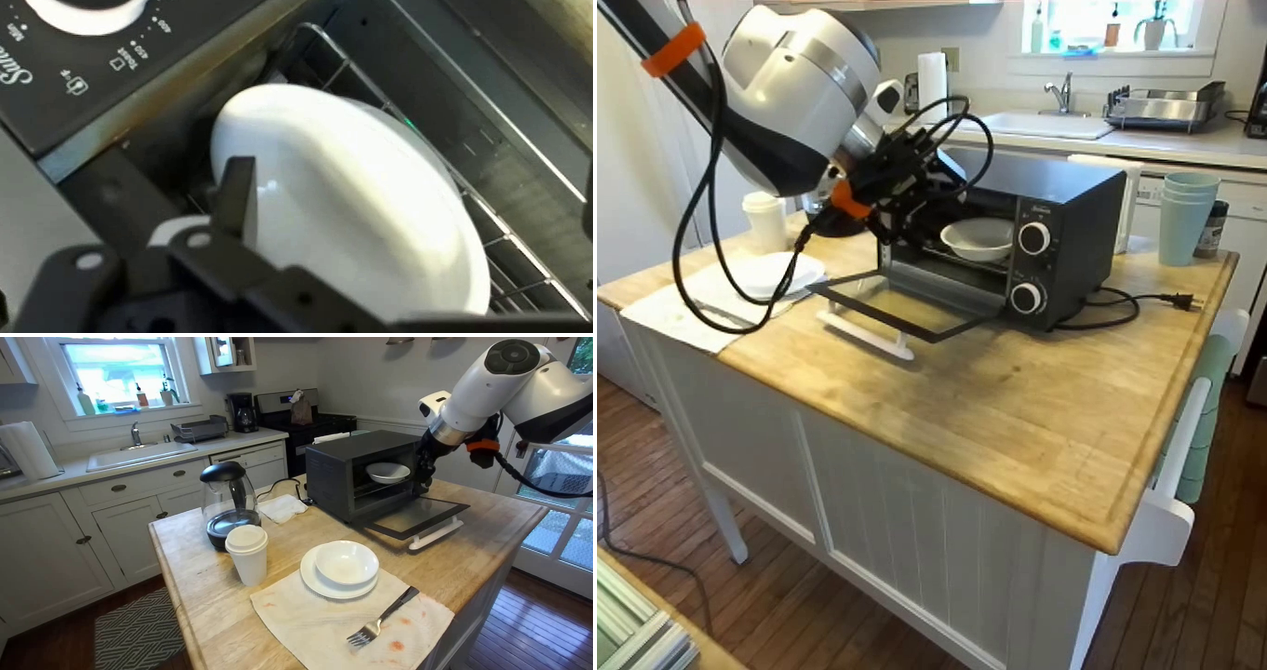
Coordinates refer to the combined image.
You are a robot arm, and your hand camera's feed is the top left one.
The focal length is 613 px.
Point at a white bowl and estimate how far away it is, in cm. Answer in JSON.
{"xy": [355, 207], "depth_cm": 29.5}
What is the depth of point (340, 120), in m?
0.230
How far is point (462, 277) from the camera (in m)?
0.233
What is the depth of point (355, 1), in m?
0.301
